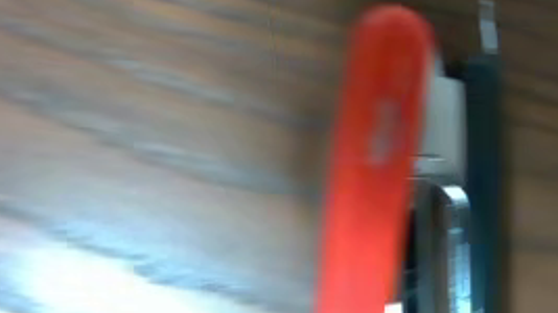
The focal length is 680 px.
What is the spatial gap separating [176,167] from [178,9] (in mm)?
35

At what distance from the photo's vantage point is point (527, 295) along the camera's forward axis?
0.509 feet

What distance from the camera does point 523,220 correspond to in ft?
0.503

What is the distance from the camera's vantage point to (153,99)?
159 millimetres

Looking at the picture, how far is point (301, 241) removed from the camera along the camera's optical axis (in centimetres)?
15.9

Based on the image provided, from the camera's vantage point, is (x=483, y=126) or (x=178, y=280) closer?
(x=483, y=126)

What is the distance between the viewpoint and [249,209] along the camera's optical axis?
0.524 ft

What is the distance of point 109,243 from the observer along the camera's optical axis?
0.164 meters

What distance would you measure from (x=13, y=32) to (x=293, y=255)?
79 millimetres

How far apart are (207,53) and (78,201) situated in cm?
4.5

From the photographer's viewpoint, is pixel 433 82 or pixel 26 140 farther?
pixel 26 140

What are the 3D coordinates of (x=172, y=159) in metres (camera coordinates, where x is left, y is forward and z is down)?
(0.023, 0.160, 0.001)

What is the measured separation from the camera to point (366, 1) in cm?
15.2

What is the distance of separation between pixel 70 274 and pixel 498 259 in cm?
10.0

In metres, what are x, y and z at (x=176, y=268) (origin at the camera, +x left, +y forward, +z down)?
(0.023, 0.163, 0.026)

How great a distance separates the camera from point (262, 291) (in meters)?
0.162

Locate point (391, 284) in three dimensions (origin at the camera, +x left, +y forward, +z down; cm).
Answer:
(-2.4, 13.9, 2.7)

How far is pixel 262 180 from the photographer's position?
15.9 cm

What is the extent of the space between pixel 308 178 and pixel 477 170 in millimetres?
40

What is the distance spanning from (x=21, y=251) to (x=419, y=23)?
0.341ft
